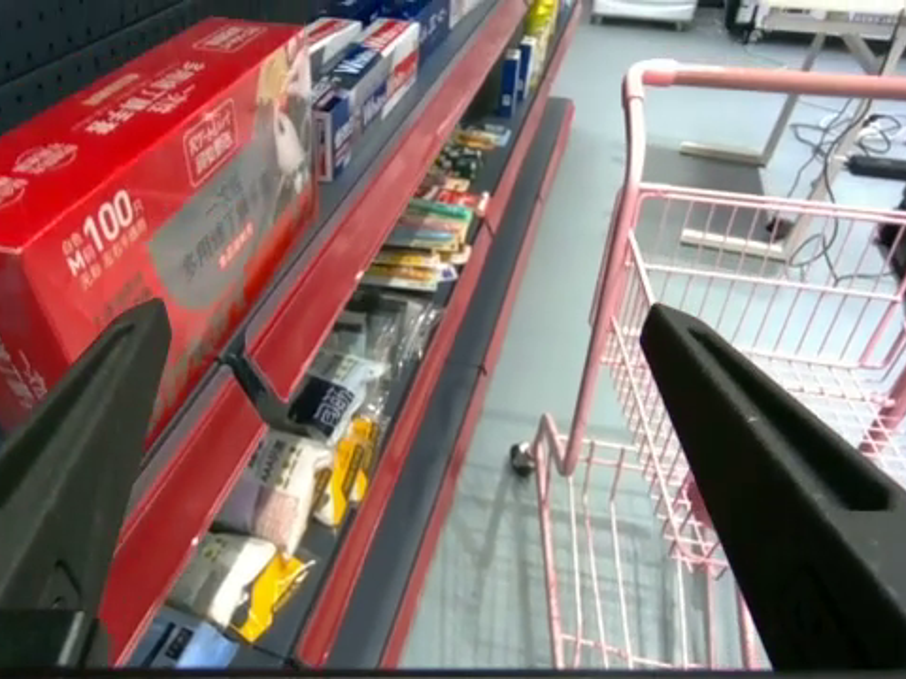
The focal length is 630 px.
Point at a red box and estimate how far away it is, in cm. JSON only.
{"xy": [134, 198], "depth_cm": 23.4}
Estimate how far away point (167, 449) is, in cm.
28.0
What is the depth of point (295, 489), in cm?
66.4
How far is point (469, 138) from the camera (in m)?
1.358
